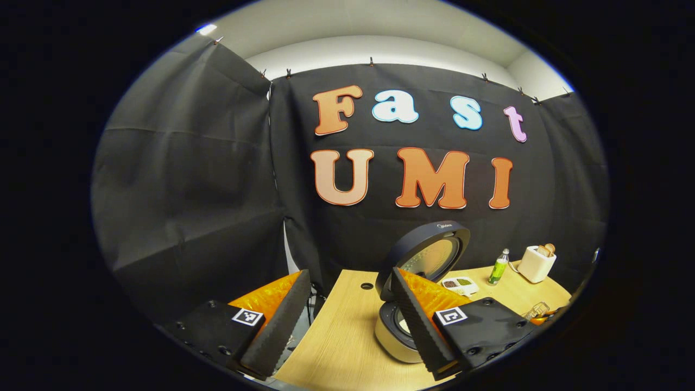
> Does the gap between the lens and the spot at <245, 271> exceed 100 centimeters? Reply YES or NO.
NO.
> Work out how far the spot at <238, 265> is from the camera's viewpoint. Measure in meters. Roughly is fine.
Around 0.56 meters.
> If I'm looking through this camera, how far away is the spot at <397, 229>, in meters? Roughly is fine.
Around 0.82 meters.
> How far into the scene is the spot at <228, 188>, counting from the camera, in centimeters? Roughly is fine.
Around 58 centimeters.
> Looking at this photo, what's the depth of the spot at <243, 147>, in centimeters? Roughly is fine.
Around 67 centimeters.
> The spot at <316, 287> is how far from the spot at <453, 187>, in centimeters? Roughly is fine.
Around 114 centimeters.
